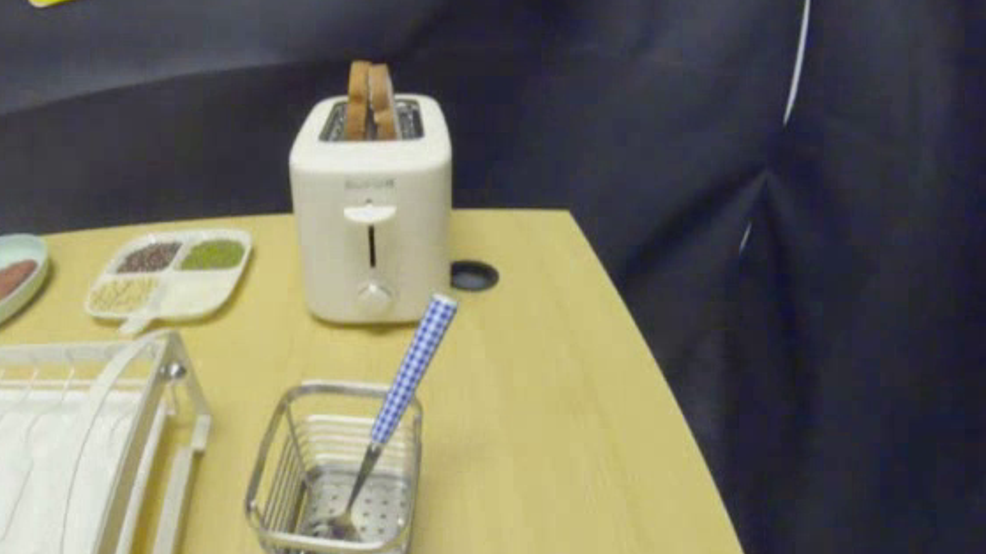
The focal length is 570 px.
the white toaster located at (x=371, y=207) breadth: 118mm
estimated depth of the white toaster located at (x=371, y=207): 397mm
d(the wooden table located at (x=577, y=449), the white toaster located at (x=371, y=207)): 242mm
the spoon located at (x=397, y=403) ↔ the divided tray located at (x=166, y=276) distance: 370mm
